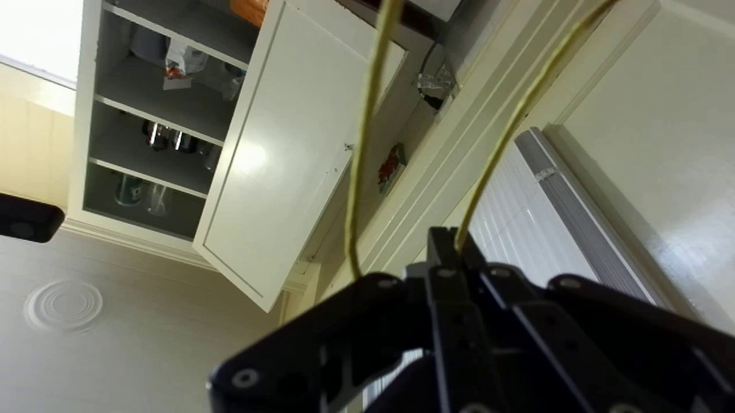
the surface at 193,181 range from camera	1.57 m.
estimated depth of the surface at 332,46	1.07 m.
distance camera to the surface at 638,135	0.64 m.
